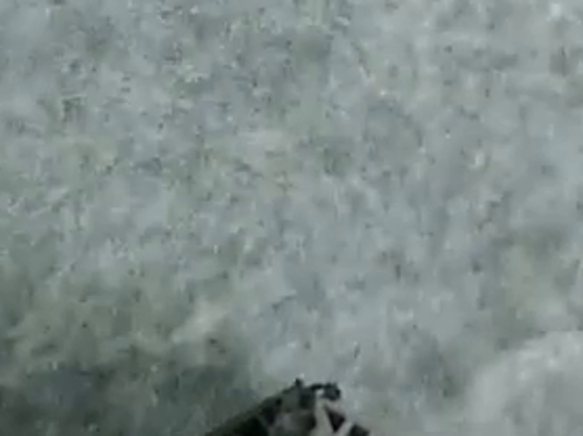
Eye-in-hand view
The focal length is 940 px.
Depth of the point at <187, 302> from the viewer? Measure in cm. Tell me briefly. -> Around 14.7 centimetres.
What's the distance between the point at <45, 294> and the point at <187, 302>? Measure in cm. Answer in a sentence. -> It comes to 2.2 centimetres.
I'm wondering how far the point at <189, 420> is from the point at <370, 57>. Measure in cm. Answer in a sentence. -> They're about 6.7 centimetres apart.
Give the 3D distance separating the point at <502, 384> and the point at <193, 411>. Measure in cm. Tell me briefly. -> Roughly 4.7 centimetres.
